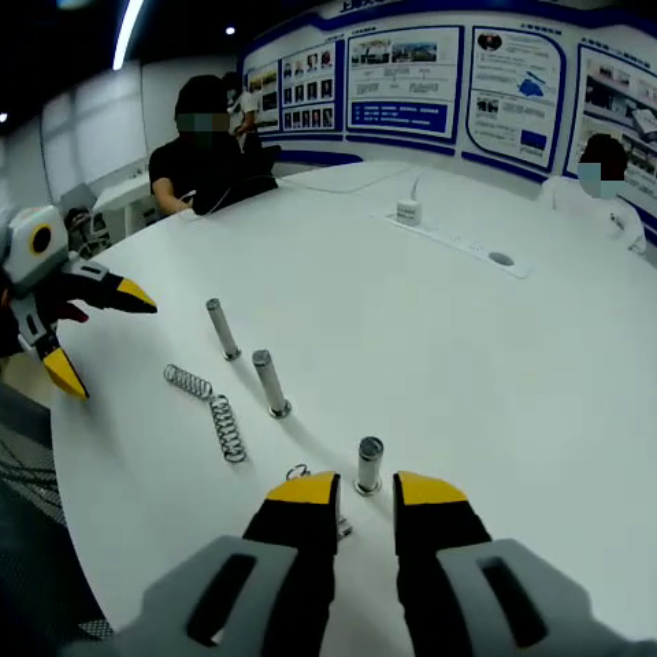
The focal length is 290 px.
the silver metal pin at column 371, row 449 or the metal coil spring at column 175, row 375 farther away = the metal coil spring
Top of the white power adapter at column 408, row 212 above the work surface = 42 millimetres
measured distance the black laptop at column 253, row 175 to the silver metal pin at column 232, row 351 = 571 millimetres
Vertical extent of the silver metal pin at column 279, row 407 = 57 millimetres
